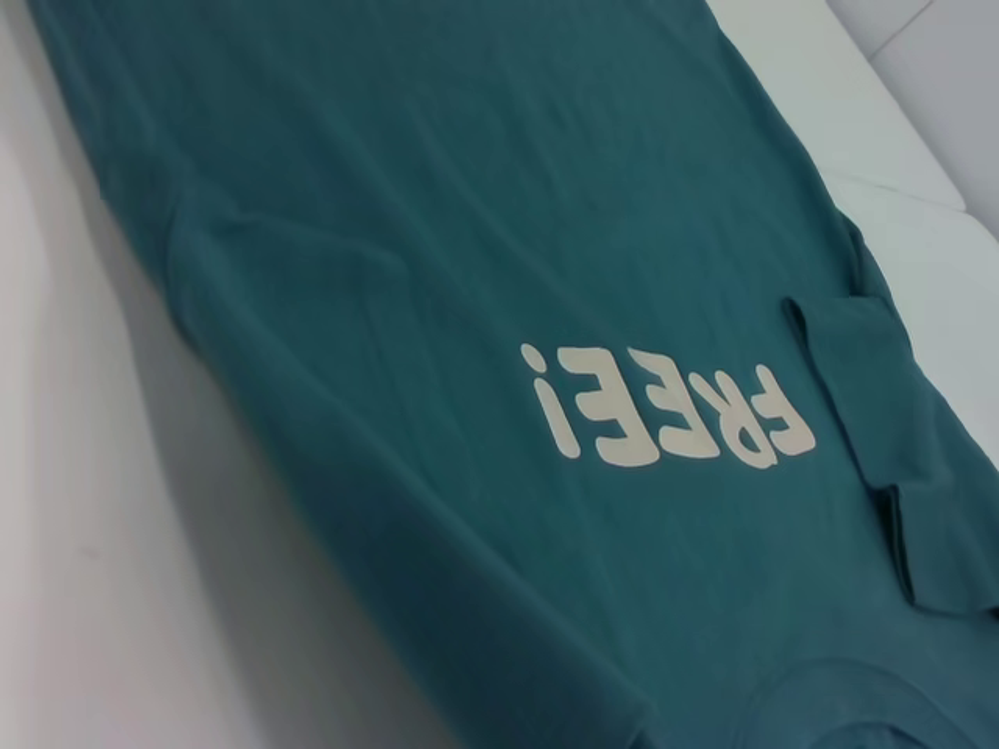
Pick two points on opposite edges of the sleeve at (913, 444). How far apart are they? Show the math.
True size: about 19.3 cm
Endpoints: (851, 294), (983, 611)
Size in pixels = sqrt((983 - 851)^2 + (611 - 294)^2) = 343 px
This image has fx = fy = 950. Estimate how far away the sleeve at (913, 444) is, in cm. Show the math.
Depth = focal length * true size / size in pixels = 950 * 19.3 / 343 = 53.5 cm
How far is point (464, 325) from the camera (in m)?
0.339
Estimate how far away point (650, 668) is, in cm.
30.3
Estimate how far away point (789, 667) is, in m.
0.346
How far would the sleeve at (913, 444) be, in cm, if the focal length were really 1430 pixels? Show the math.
Depth = focal length * true size / size in pixels = 1430 * 19.3 / 343 = 80.5 cm
